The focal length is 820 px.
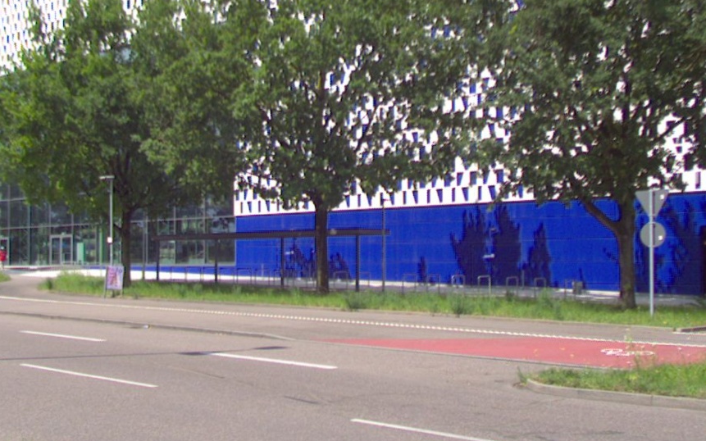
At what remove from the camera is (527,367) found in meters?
13.8

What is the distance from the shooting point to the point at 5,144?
121 ft

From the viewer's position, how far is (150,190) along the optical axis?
114ft

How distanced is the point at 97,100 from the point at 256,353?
68.6ft

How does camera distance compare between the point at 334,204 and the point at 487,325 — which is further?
the point at 334,204

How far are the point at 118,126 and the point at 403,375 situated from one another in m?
24.0

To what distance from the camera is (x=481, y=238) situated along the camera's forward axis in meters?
41.8

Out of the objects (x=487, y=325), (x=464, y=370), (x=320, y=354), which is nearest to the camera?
(x=464, y=370)

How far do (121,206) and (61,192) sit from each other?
4215 millimetres

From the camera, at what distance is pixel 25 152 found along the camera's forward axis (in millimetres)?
33046

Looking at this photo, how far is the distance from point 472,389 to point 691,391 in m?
2.59

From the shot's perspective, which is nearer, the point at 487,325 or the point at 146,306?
the point at 487,325

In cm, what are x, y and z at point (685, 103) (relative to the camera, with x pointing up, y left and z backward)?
(345, -1012, -2621)

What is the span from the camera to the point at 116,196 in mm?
37570

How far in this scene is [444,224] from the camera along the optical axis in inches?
1690

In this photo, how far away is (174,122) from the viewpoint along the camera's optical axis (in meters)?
34.1

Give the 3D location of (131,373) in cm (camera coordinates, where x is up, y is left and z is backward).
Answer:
(-209, 311, -1120)

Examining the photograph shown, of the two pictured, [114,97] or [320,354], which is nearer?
[320,354]

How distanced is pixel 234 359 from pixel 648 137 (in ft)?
55.2

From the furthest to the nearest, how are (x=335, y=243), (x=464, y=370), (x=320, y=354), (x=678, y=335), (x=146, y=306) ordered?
(x=335, y=243)
(x=146, y=306)
(x=678, y=335)
(x=320, y=354)
(x=464, y=370)

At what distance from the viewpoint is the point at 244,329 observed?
64.9 ft

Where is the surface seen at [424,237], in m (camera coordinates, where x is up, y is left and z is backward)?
(-0.87, -3.69, -43.51)

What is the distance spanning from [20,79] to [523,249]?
2511cm
